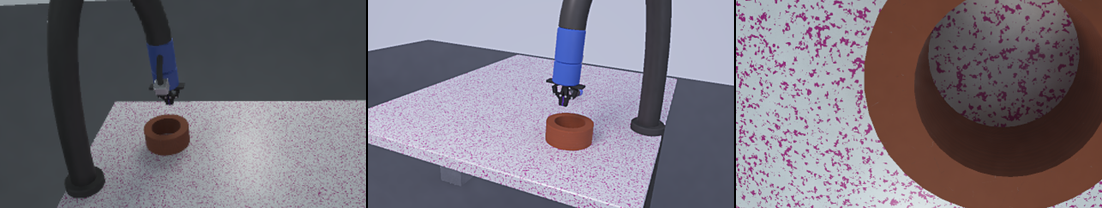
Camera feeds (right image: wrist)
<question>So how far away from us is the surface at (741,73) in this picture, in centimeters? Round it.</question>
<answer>20 centimeters</answer>
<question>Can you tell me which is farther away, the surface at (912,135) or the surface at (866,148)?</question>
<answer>The surface at (866,148)</answer>
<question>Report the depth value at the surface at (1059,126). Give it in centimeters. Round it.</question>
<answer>17 centimeters</answer>
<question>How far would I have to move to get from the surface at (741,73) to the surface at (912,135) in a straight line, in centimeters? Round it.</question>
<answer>12 centimeters</answer>
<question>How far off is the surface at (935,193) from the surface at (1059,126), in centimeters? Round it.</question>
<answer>7 centimeters</answer>
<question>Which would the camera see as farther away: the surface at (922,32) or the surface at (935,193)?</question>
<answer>The surface at (935,193)</answer>
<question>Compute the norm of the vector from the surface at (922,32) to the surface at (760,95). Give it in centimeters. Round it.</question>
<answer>12 centimeters</answer>
